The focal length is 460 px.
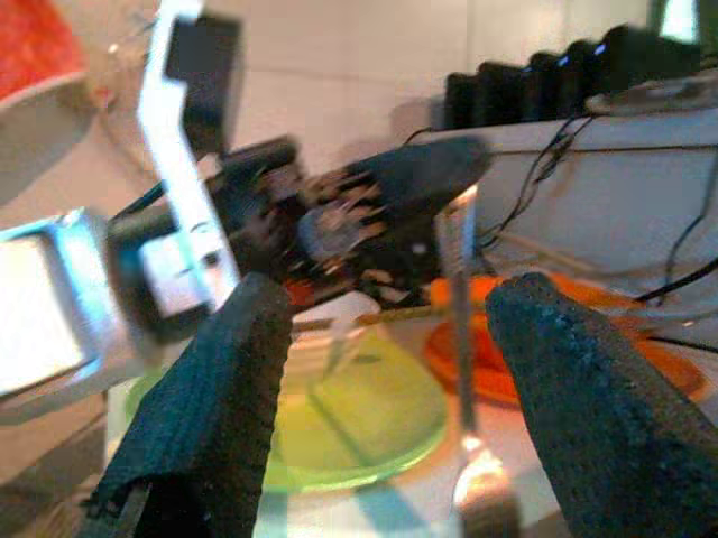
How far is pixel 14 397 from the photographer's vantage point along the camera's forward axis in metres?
0.118

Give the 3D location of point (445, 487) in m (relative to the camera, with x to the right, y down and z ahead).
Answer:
(0.051, 0.128, 0.258)

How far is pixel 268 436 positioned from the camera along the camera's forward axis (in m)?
0.080

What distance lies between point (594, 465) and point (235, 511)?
53 mm

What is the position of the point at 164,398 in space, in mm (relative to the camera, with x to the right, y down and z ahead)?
(-27, 19, 64)

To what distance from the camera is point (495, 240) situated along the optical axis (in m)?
0.683

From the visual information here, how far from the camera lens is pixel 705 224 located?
42.6cm

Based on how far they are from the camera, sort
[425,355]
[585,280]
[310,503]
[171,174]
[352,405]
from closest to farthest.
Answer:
[171,174], [310,503], [352,405], [425,355], [585,280]

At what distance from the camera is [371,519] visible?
236 mm

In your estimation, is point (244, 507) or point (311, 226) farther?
point (311, 226)

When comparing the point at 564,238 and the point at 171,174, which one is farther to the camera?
the point at 564,238

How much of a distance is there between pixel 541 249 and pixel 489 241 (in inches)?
3.83

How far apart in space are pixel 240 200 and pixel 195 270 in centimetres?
2.6

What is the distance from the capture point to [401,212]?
151 mm

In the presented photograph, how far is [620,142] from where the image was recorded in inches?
19.15

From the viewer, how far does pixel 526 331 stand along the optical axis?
85 mm

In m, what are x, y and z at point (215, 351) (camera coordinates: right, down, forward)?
(-0.022, 0.014, 0.070)

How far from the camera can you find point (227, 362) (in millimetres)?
69

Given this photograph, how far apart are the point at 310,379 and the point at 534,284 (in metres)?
0.274

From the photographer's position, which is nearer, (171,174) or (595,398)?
(595,398)

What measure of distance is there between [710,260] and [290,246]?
449mm

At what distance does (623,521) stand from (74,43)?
0.791 meters

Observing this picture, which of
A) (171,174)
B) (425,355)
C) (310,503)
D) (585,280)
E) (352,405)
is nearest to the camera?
(171,174)
